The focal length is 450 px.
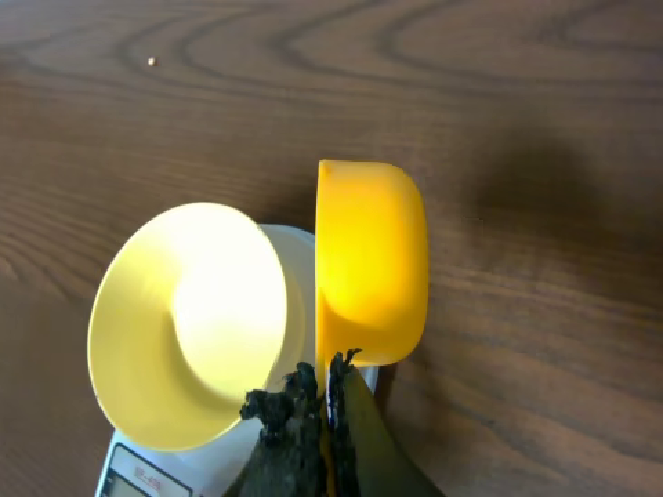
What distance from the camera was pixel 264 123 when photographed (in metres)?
0.341

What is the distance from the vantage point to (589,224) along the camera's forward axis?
9.27 inches

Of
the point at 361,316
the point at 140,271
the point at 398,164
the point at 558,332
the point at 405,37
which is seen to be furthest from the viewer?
the point at 405,37

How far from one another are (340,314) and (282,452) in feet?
0.179

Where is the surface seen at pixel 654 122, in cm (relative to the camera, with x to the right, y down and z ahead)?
(16.8, -6.6, 23.9)

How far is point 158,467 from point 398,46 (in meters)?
0.317

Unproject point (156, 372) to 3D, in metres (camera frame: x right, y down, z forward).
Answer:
(-0.098, 0.069, 0.246)

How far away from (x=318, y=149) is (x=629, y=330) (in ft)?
0.686

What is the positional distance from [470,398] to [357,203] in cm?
14.9

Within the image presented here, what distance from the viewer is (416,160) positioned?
11.16 inches

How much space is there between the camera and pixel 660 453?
19.8 cm

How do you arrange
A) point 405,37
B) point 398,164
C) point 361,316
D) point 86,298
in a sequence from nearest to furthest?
point 361,316, point 398,164, point 405,37, point 86,298

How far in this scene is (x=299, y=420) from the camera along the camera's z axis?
77 mm

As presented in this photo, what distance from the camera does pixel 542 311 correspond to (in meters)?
0.232

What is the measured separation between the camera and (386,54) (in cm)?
31.7

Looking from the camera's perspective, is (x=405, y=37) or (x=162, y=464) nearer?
(x=162, y=464)

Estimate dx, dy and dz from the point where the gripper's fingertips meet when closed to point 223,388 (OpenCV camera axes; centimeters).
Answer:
(-5.4, 4.1, 14.5)

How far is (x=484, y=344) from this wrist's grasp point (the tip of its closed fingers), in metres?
0.165

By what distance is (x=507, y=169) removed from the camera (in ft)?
0.853

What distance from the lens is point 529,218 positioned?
24.7 centimetres

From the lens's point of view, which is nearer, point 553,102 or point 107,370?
point 107,370

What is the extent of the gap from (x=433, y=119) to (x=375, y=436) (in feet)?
0.827

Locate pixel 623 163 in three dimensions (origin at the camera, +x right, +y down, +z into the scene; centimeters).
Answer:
(15.2, -4.4, 23.8)

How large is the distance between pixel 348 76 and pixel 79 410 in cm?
31.8

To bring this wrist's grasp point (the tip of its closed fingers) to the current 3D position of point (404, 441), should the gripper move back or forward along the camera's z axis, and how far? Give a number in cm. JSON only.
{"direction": "forward", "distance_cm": 14.2}

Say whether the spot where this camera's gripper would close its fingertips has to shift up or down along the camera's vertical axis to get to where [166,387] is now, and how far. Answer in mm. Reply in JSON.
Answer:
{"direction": "down", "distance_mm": 42}

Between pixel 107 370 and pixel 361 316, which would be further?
pixel 107 370
